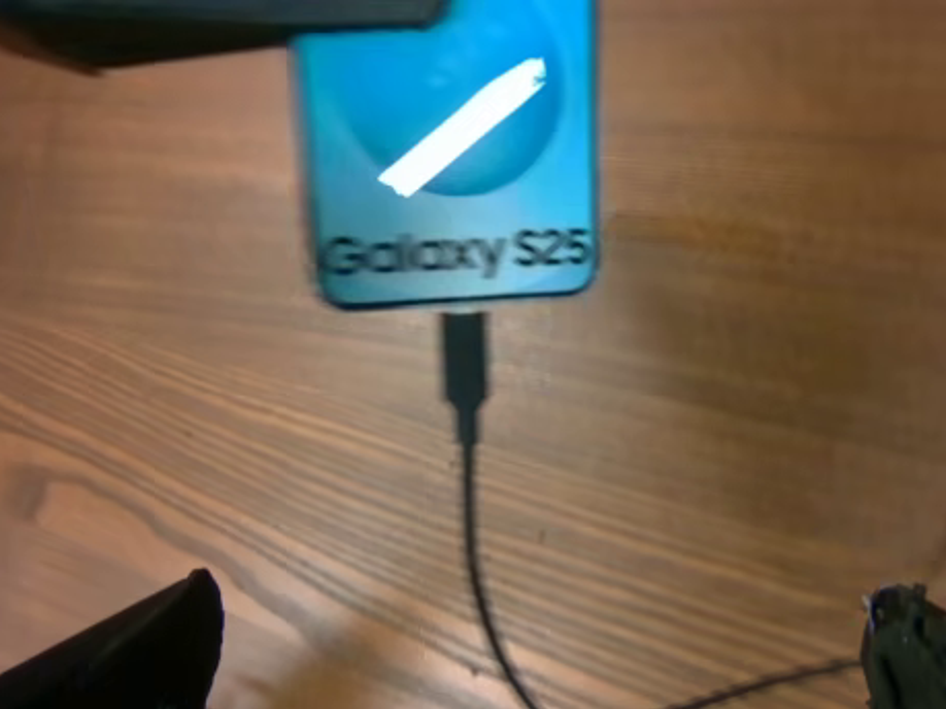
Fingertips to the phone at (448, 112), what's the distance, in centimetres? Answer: 11.3
